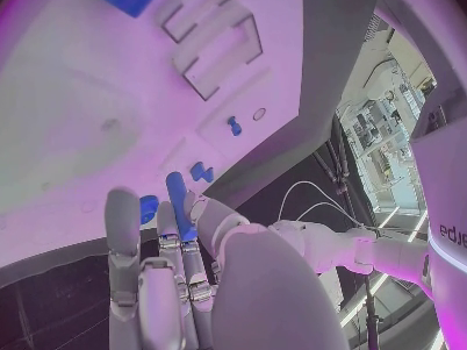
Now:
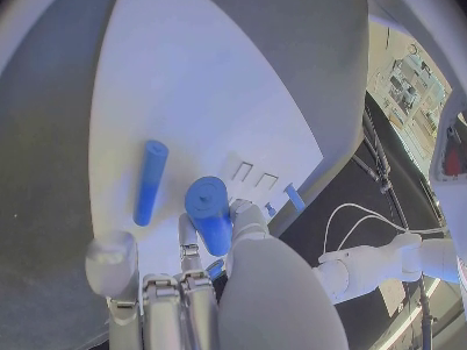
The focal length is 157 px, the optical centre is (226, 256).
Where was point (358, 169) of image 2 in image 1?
[318, 166]
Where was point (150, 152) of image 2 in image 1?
moved
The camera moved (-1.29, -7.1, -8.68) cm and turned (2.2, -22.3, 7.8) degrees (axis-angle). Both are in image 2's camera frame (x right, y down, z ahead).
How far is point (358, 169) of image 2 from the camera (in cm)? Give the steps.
Match in image 1: (318, 166)
Lens distortion: too large to triangulate
Depth: about 51.9 cm
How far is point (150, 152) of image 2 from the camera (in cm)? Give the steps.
Match in image 1: it moved, so can't triangulate
Depth: about 7.2 cm
